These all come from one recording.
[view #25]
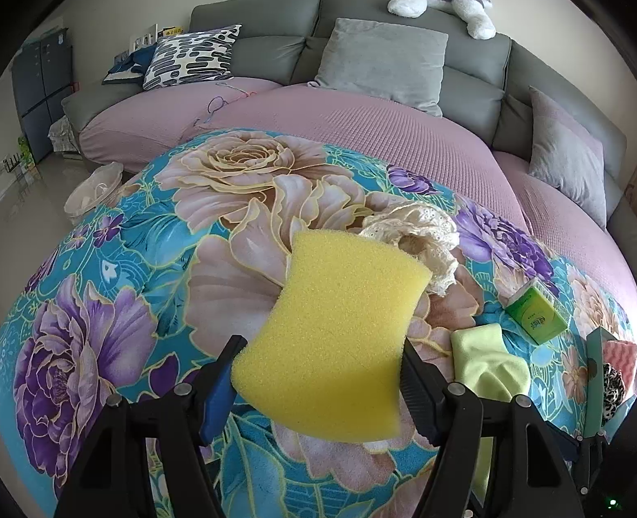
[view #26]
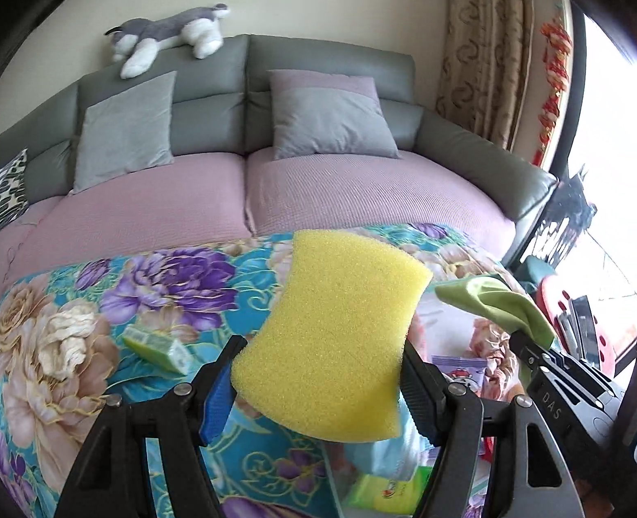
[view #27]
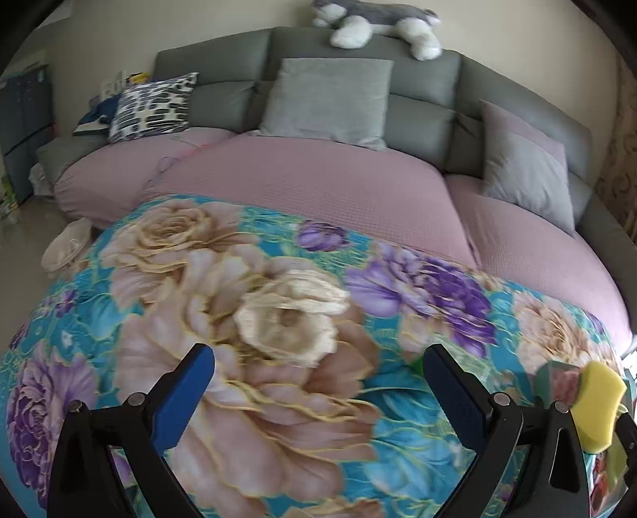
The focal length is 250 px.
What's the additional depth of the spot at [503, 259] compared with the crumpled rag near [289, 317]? about 6.9 in
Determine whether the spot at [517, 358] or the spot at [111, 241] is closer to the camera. the spot at [517, 358]
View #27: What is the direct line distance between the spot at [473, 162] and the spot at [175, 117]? about 45.7 in
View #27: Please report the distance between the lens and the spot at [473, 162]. about 28.4 in
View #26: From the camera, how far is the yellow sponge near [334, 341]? about 3.9 in
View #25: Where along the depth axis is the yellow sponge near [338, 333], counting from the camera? about 4.0 in
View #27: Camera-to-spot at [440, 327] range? about 9.9 in
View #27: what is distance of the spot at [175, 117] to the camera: about 31.5 in
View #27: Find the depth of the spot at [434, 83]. about 27.6 in
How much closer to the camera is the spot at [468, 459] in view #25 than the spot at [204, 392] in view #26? 1.2 in
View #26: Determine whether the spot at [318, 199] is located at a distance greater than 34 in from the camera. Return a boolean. false
